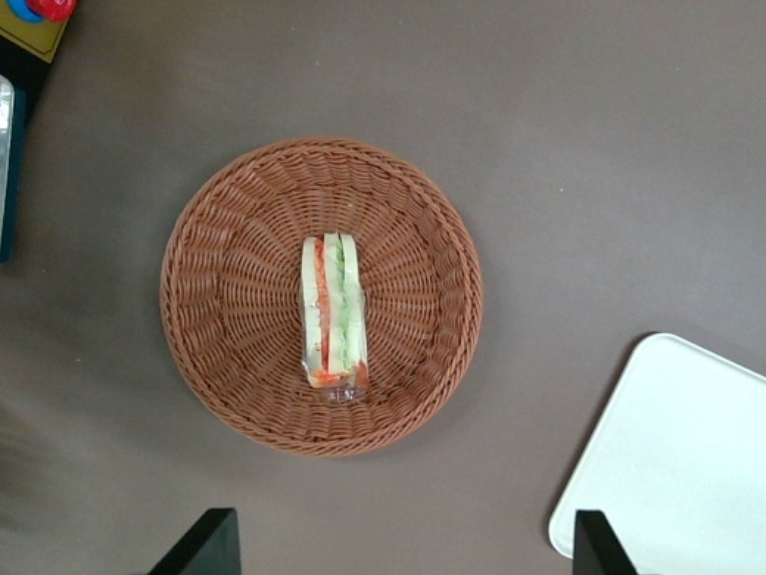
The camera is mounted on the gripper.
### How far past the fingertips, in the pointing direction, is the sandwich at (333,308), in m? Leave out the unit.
0.342

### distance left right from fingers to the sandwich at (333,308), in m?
left: 0.090

